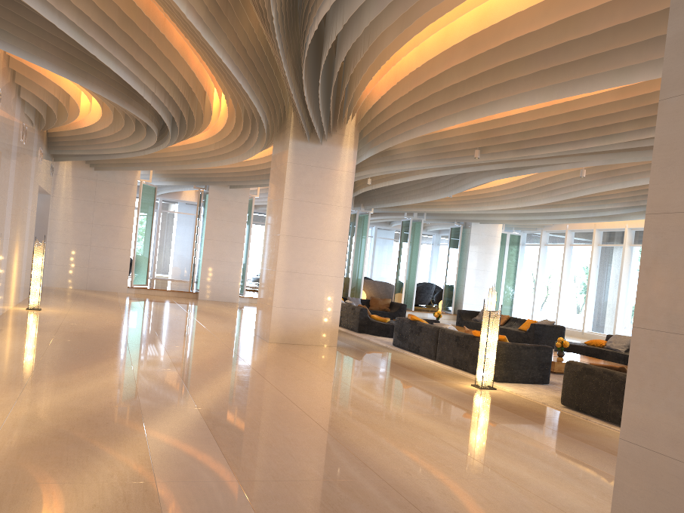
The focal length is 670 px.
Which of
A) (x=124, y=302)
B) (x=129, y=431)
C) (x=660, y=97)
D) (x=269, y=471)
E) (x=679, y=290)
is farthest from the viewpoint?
(x=124, y=302)

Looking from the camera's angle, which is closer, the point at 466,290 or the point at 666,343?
the point at 666,343

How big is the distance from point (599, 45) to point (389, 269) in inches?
976

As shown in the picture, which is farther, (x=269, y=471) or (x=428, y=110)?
(x=428, y=110)

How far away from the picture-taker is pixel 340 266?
11.9 metres

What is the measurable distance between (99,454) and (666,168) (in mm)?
3891

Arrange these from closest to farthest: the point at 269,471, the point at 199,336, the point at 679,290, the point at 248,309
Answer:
the point at 679,290 < the point at 269,471 < the point at 199,336 < the point at 248,309

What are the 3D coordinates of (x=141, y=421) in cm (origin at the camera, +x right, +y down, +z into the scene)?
(-163, 134, 539)

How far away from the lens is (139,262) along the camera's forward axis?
67.6ft

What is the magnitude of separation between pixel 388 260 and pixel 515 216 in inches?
416

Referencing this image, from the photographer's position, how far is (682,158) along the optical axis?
349 centimetres

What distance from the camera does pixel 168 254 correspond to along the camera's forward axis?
27.7 m

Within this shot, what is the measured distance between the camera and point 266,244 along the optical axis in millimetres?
12481

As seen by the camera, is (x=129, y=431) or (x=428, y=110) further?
(x=428, y=110)

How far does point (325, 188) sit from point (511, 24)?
5554 millimetres

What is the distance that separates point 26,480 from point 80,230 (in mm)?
17082

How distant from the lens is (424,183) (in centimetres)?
1753

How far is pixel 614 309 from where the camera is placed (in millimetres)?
20275

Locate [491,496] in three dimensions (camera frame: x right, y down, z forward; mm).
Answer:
(989, 1594, 4359)

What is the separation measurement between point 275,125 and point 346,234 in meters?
2.56

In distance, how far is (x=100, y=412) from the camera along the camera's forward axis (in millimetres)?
5552

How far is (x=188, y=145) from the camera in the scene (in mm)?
16071

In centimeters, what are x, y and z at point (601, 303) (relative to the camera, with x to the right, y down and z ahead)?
(813, 148, 2084)
